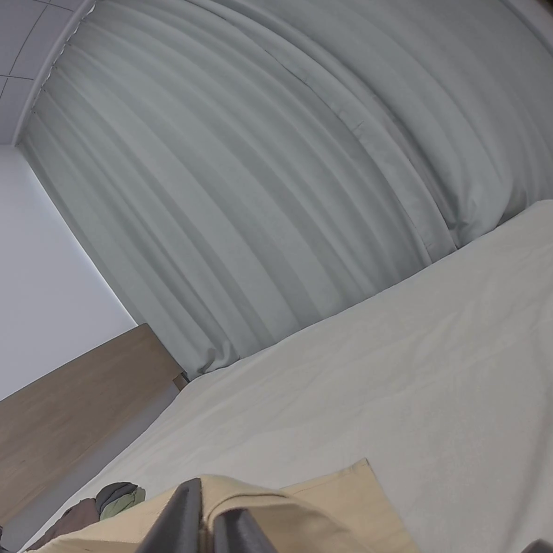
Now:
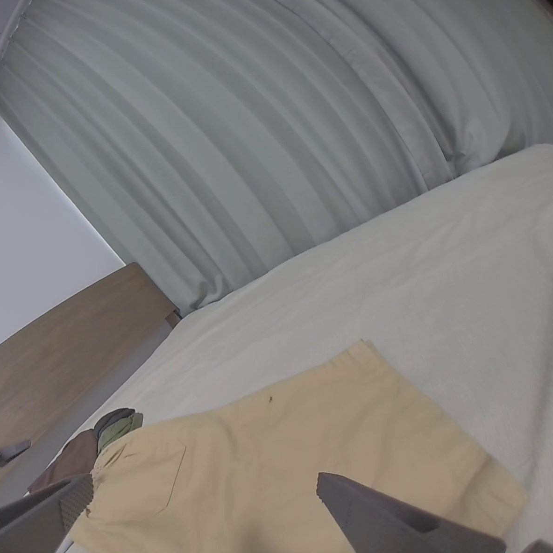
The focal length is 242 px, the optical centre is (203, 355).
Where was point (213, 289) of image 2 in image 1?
[220, 355]
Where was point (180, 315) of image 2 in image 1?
[187, 378]
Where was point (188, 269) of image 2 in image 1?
[197, 335]
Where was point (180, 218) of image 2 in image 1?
[192, 286]
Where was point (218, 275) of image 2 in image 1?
[226, 342]
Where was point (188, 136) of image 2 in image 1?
[203, 209]
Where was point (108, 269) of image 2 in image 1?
[119, 329]
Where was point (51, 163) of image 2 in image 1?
[73, 219]
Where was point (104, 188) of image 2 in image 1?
[121, 250]
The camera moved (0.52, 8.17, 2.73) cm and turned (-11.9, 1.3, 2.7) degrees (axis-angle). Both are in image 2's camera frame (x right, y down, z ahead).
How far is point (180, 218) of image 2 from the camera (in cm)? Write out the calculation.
Same point in image 1: (192, 286)
Lens distortion: too large to triangulate
Depth by eye: about 110.1 cm
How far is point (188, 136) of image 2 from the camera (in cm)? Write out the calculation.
Same point in image 1: (203, 209)
Lens distortion: too large to triangulate
Depth by eye: about 82.4 cm
